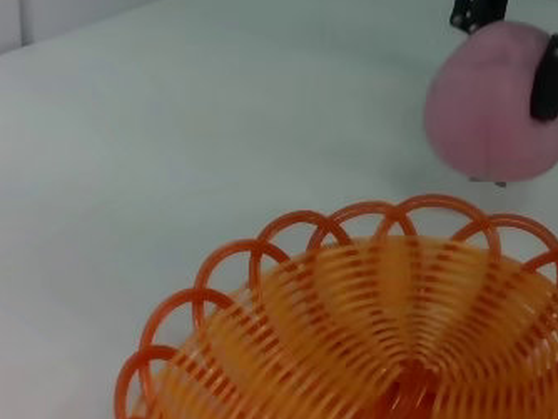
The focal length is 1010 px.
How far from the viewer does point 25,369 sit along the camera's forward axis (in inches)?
12.63

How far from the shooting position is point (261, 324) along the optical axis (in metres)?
0.305

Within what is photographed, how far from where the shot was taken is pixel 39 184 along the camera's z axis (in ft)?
1.426

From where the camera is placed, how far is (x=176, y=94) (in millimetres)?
531

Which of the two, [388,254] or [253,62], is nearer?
[388,254]

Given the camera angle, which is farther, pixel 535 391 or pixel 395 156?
pixel 395 156

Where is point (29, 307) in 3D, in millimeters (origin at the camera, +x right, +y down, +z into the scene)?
(-85, 34, 351)

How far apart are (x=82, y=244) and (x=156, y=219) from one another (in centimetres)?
3.3

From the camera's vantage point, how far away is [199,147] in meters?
0.472

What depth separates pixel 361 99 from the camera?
1.749 feet

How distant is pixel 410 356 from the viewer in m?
0.321

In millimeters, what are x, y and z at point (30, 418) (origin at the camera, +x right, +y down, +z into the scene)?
(-72, 61, 301)

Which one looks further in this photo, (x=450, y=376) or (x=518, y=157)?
(x=518, y=157)

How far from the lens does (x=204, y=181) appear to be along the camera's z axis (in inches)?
17.39

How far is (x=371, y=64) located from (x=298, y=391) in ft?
1.043

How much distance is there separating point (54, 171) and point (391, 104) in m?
0.181

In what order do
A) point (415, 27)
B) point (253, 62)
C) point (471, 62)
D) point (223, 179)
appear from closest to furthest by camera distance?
point (471, 62), point (223, 179), point (253, 62), point (415, 27)

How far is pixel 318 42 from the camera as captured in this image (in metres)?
0.612

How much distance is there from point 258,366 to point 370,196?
0.498 ft

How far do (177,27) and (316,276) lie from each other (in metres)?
0.342

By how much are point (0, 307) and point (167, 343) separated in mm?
62

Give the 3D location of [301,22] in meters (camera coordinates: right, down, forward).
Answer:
(0.014, -0.120, 0.648)

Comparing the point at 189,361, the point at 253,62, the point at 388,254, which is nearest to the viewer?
the point at 189,361
